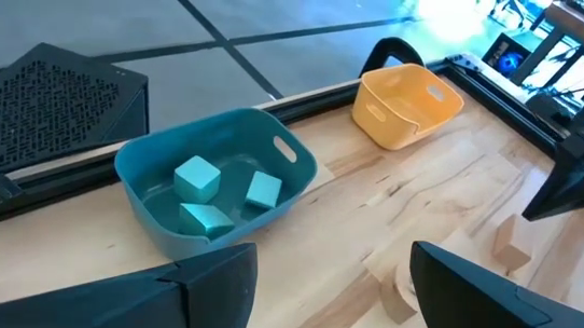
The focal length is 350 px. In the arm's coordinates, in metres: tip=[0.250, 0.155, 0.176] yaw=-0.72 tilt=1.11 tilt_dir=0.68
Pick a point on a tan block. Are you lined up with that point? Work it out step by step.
Tan block: pixel (515, 236)
Going straight down, the gripper lands: below the picture
Gap right in the picture ≈ 0.297 m
Gap up in the picture ≈ 0.174 m
Picture right, in the arm's axes = (cos(yaw), sin(yaw)) = (cos(-0.72), sin(-0.72)) = (0.752, -0.659)
Picture up, in the arm's axes = (-sin(yaw), cos(yaw)) = (0.659, 0.752)
Move = gap right * picture right + gap up * picture up = 0.297 * (0.752, -0.659) + 0.174 * (0.659, 0.752) = (0.338, -0.065) m
Target = tip + move = (0.250, 0.155) + (0.338, -0.065) = (0.588, 0.090) m
Length of the move = sqrt(0.338^2 + (-0.065)^2) = 0.344 m
Lined up (within 0.02 m)? 0.344 >= 0.02, so no
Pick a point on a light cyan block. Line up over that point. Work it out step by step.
Light cyan block: pixel (196, 174)
Going straight down, the gripper lands: below the picture
Gap right in the picture ≈ -0.059 m
Gap up in the picture ≈ 0.163 m
Picture right, in the arm's axes = (cos(yaw), sin(yaw)) = (cos(-0.72), sin(-0.72)) = (0.752, -0.659)
Picture up, in the arm's axes = (-sin(yaw), cos(yaw)) = (0.659, 0.752)
Move = gap right * picture right + gap up * picture up = -0.059 * (0.752, -0.659) + 0.163 * (0.659, 0.752) = (0.063, 0.161) m
Target = tip + move = (0.250, 0.155) + (0.063, 0.161) = (0.313, 0.316) m
Length of the move = sqrt(0.063^2 + 0.161^2) = 0.173 m
Lined up before the move (within 0.02 m)? 0.173 >= 0.02, so no
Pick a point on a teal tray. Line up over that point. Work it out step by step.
Teal tray: pixel (237, 138)
Going straight down, the gripper lands: below the picture
Gap right in the picture ≈ -0.031 m
Gap up in the picture ≈ 0.225 m
Picture right, in the arm's axes = (cos(yaw), sin(yaw)) = (cos(-0.72), sin(-0.72)) = (0.752, -0.659)
Picture up, in the arm's axes = (-sin(yaw), cos(yaw)) = (0.659, 0.752)
Move = gap right * picture right + gap up * picture up = -0.031 * (0.752, -0.659) + 0.225 * (0.659, 0.752) = (0.125, 0.190) m
Target = tip + move = (0.250, 0.155) + (0.125, 0.190) = (0.375, 0.345) m
Length of the move = sqrt(0.125^2 + 0.190^2) = 0.227 m
Lined up before the move (within 0.02 m)? 0.227 >= 0.02, so no
